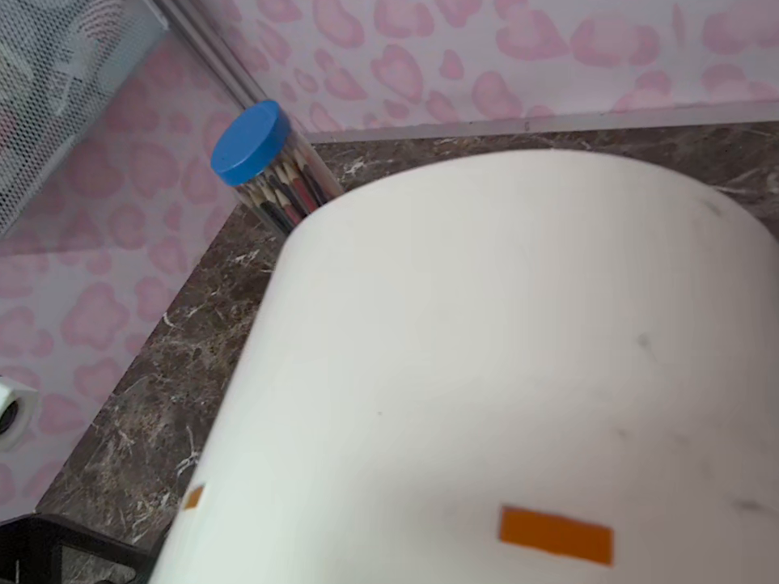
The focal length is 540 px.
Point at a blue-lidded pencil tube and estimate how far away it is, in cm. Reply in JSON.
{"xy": [274, 171], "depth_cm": 40.3}
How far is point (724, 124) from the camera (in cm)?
42.7
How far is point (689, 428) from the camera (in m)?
0.120
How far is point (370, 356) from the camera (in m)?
0.155
